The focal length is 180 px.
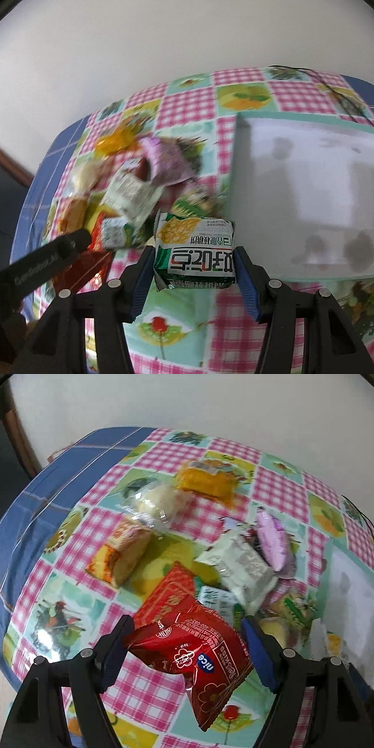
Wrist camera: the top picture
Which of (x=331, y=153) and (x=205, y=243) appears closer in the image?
(x=205, y=243)

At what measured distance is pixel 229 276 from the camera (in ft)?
0.31

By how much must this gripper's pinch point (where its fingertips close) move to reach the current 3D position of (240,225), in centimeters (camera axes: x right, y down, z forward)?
(5.7, -0.4, 6.8)

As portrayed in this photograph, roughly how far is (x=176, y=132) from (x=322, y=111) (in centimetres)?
28.7

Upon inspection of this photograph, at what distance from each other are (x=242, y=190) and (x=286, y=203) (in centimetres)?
5.8

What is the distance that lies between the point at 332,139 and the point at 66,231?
1.535 feet

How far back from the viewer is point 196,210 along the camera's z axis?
0.662 ft

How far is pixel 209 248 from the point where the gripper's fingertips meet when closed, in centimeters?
1.9

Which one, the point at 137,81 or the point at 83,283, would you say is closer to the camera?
the point at 83,283

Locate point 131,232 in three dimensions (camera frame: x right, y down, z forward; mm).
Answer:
(-69, 55, 203)

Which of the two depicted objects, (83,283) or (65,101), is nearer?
(83,283)

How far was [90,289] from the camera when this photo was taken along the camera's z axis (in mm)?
207

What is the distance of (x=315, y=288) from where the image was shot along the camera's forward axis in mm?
128

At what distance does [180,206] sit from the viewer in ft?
0.69

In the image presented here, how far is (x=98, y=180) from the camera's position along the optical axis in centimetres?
32.4

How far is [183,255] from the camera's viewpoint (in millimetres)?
107

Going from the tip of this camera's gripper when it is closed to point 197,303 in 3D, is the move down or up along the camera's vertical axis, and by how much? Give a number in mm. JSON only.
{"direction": "down", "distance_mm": 78}

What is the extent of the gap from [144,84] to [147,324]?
1.833 feet

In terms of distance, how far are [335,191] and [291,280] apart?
134 mm

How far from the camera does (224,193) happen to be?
0.22m

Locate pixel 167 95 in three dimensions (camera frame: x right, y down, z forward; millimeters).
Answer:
(-48, -224, 393)

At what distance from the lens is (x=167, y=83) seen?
436 millimetres

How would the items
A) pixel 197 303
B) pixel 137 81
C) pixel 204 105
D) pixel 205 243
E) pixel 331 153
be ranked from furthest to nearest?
pixel 137 81
pixel 204 105
pixel 331 153
pixel 197 303
pixel 205 243

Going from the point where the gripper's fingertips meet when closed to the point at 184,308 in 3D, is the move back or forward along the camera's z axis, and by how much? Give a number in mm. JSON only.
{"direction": "forward", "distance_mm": 37}

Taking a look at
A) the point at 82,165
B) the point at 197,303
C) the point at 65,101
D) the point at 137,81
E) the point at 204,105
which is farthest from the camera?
the point at 65,101

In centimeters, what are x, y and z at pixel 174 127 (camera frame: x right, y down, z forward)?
(-2.4, -11.4, 32.5)

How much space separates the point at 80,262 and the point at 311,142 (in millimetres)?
332
